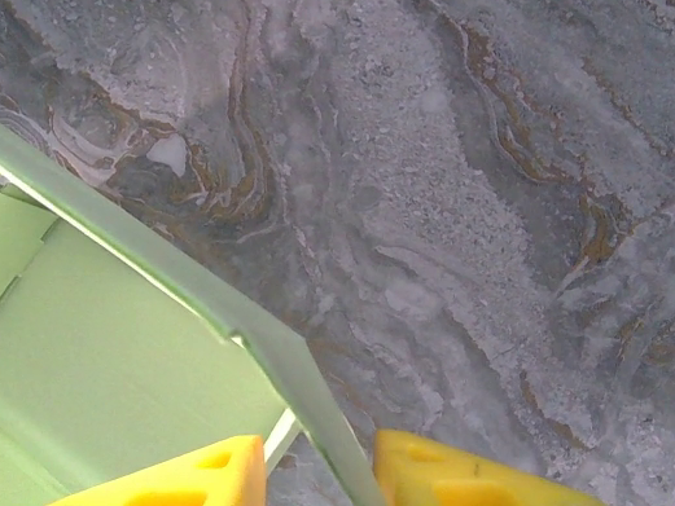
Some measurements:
Give the 3D distance separating the point at (99, 114) and the point at (324, 219). [inches]

Approximately 5.0 inches.

Give the 3D distance separating the point at (553, 287) and the point at (277, 241). [inches]

Approximately 4.8 inches.

Give the 3D distance separating the point at (152, 7) and the point at (132, 172). [inches]

Approximately 3.5 inches.

